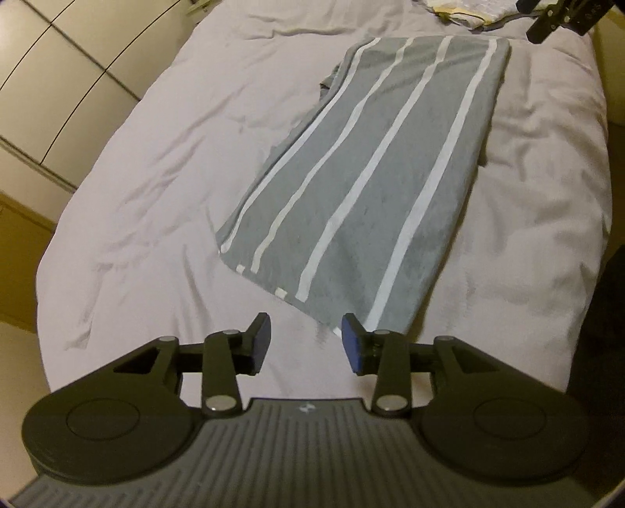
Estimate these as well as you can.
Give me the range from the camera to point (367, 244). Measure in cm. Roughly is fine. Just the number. 28
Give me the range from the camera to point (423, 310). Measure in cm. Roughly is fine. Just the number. 24
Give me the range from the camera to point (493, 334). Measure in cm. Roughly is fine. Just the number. 21
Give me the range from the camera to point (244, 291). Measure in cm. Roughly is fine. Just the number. 35
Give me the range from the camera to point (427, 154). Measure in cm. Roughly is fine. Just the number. 29
